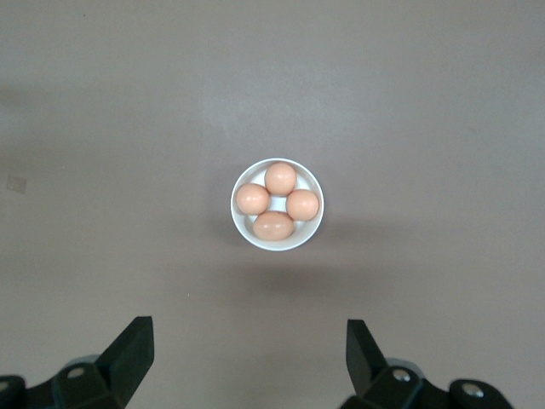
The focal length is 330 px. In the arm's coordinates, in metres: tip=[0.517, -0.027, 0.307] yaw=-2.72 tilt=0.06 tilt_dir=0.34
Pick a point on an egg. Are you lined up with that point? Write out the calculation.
Egg: pixel (273, 226)
Where the gripper would land: (276, 228)
Offset right in the picture ≈ -0.003 m
Offset up in the picture ≈ 0.003 m
Picture right, in the arm's axes = (cos(yaw), sin(yaw)) = (cos(-2.72), sin(-2.72)) = (-0.912, -0.409)
Picture up, in the arm's axes = (-sin(yaw), cos(yaw)) = (0.409, -0.912)
Move = offset right × picture right + offset up × picture up = -0.003 × (-0.912, -0.409) + 0.003 × (0.409, -0.912) = (0.004, -0.002) m
New position = tip + move = (0.517, -0.027) + (0.004, -0.002) = (0.521, -0.029) m
Distance to move = √(0.004² + (-0.002)²) = 0.004 m
Lined up (within 0.02 m)? 0.004 < 0.02, so yes
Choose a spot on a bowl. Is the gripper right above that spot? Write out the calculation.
Bowl: pixel (254, 175)
Where the gripper would land: (276, 228)
Offset right in the picture ≈ -0.029 m
Offset up in the picture ≈ 0.070 m
Picture right, in the arm's axes = (cos(yaw), sin(yaw)) = (cos(-2.72), sin(-2.72)) = (-0.912, -0.409)
Picture up, in the arm's axes = (-sin(yaw), cos(yaw)) = (0.409, -0.912)
Move = offset right × picture right + offset up × picture up = -0.029 × (-0.912, -0.409) + 0.070 × (0.409, -0.912) = (0.055, -0.052) m
New position = tip + move = (0.517, -0.027) + (0.055, -0.052) = (0.572, -0.079) m
Distance to move = √(0.055² + (-0.052)²) = 0.076 m
Lined up (within 0.02 m)? 0.076 ≥ 0.02, so no
